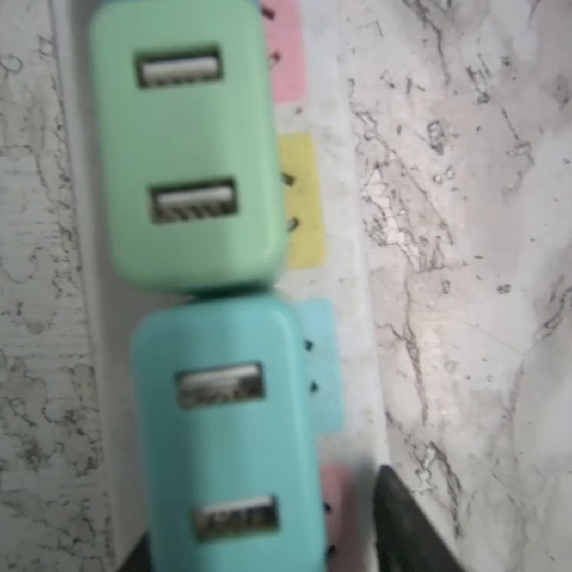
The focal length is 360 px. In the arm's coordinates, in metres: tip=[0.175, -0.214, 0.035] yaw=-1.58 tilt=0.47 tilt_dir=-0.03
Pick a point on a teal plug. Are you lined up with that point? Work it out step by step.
Teal plug: pixel (236, 511)
Spot straight below the gripper: (285, 434)
Error right in the picture ≈ -0.008 m
Error up in the picture ≈ 0.018 m (measured in the arm's xy plane; from this camera angle, the point appears below the landing spot)
Picture right, in the arm's axes = (cos(yaw), sin(yaw)) = (cos(-1.58), sin(-1.58)) = (-0.009, -1.000)
Picture up, in the arm's axes = (-sin(yaw), cos(yaw)) = (1.000, -0.009)
Move = error right * picture right + error up * picture up = -0.008 * (-0.009, -1.000) + 0.018 * (1.000, -0.009) = (0.018, 0.008) m
New position = tip + move = (0.175, -0.214) + (0.018, 0.008) = (0.193, -0.206) m
Distance to move = sqrt(0.018^2 + 0.008^2) = 0.01970 m
Lined up (within 0.02 m)? 0.01970 < 0.02, so yes
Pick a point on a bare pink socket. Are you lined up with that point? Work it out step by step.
Bare pink socket: pixel (280, 4)
Spot straight below the gripper: (285, 434)
Error right in the picture ≈ -0.002 m
Error up in the picture ≈ 0.120 m
Picture right, in the arm's axes = (cos(yaw), sin(yaw)) = (cos(-1.58), sin(-1.58)) = (-0.009, -1.000)
Picture up, in the arm's axes = (-sin(yaw), cos(yaw)) = (1.000, -0.009)
Move = error right * picture right + error up * picture up = -0.002 * (-0.009, -1.000) + 0.120 * (1.000, -0.009) = (0.120, 0.001) m
New position = tip + move = (0.175, -0.214) + (0.120, 0.001) = (0.295, -0.213) m
Distance to move = sqrt(0.120^2 + 0.001^2) = 0.120 m
Lined up (within 0.02 m)? 0.120 >= 0.02, so no
